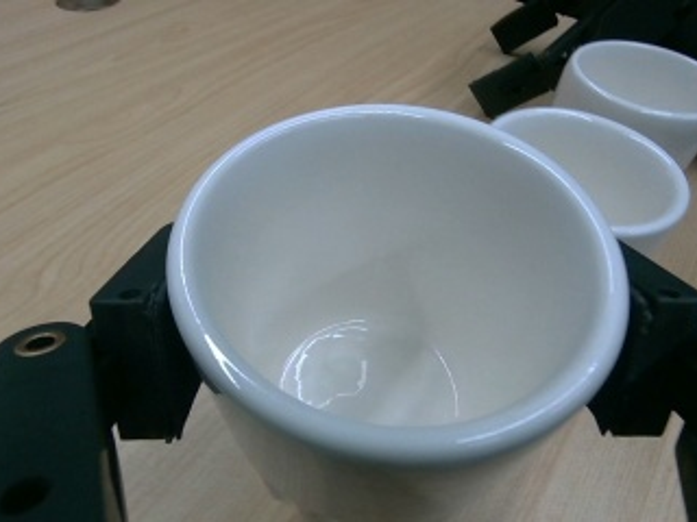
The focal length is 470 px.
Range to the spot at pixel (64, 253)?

approximately 20.3 cm

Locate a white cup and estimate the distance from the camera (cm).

(397, 303), 10.6 cm

